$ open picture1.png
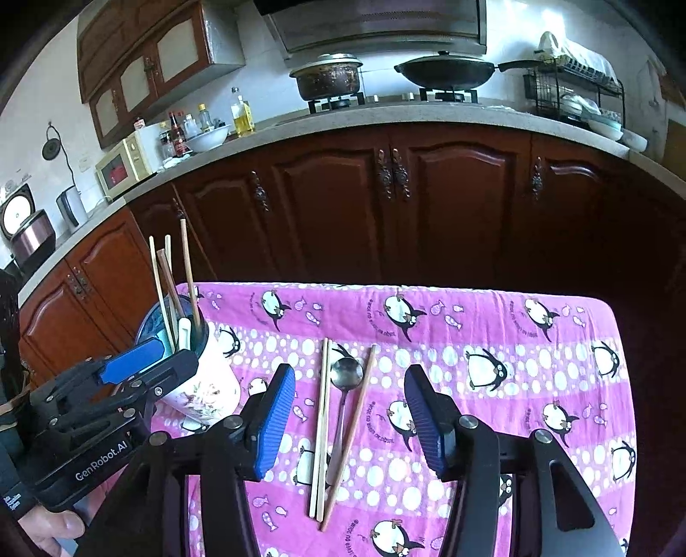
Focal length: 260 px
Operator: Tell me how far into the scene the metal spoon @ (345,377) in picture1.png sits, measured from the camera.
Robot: About 326 mm.
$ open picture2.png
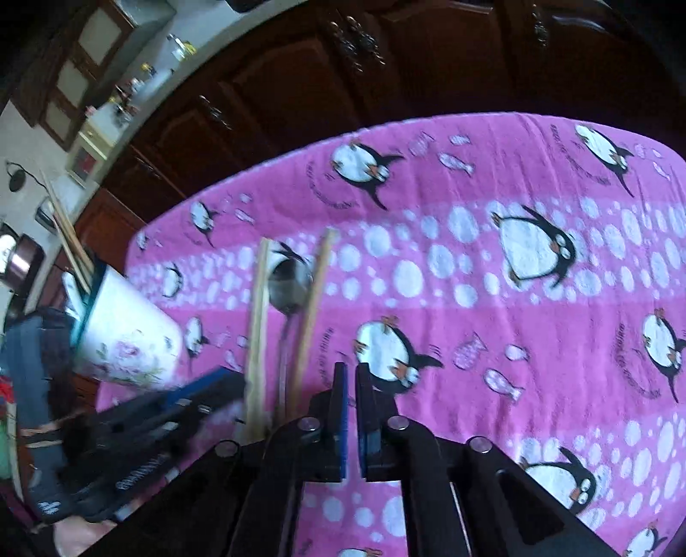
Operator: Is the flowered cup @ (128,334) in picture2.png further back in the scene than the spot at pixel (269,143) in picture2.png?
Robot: No.
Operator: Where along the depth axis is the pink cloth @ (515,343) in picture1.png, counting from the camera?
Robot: I'd say 283 mm.
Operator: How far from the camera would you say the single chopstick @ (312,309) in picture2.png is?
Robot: It's roughly 182 mm from the lens.
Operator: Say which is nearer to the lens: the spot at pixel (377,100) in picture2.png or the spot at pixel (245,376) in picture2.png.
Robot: Going with the spot at pixel (245,376) in picture2.png.
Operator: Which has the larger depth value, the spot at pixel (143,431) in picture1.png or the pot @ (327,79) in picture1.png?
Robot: Probably the pot @ (327,79) in picture1.png.
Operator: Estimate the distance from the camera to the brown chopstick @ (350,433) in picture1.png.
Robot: 271 mm or so.
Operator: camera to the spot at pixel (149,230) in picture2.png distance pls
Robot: 325 mm or so.
